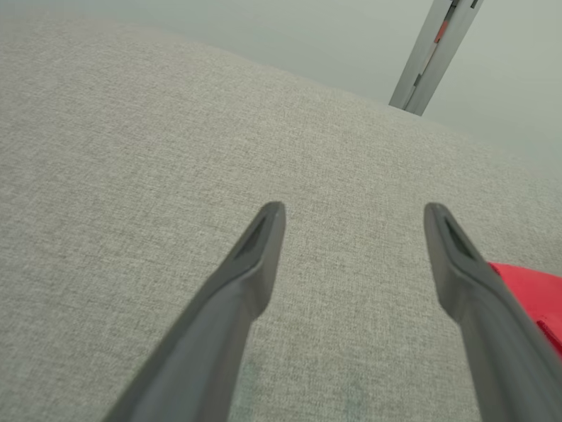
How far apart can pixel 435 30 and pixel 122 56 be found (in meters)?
0.501

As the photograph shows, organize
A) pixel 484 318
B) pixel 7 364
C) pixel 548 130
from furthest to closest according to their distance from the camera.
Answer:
pixel 548 130
pixel 7 364
pixel 484 318

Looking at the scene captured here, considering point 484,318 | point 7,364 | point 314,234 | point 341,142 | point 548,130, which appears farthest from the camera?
point 548,130

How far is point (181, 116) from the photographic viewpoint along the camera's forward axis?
0.262 meters

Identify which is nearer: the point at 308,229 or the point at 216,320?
the point at 216,320

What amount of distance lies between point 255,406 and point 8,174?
6.73 inches

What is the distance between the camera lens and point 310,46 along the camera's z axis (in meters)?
0.605

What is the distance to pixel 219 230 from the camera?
0.196 metres

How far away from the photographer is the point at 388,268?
19.8cm

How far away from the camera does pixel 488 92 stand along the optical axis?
0.605 m

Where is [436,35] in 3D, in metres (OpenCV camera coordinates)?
(0.274, -0.313, 0.555)

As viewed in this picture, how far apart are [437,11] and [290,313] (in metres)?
0.587

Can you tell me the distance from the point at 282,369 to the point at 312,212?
9.6 centimetres

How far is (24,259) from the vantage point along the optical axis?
0.168 metres

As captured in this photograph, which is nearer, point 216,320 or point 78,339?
point 216,320

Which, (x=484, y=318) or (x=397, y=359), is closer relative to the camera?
(x=484, y=318)

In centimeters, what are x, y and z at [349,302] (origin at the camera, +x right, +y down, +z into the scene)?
(3.6, 4.8, 17.9)

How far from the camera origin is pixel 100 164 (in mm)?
214

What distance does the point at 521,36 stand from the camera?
1.730 ft

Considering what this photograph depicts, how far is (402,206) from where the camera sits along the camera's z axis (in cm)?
23.8

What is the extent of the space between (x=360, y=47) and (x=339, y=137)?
39.3 cm

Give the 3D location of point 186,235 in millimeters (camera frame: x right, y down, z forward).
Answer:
(-47, 12, 190)

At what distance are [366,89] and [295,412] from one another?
0.611 m
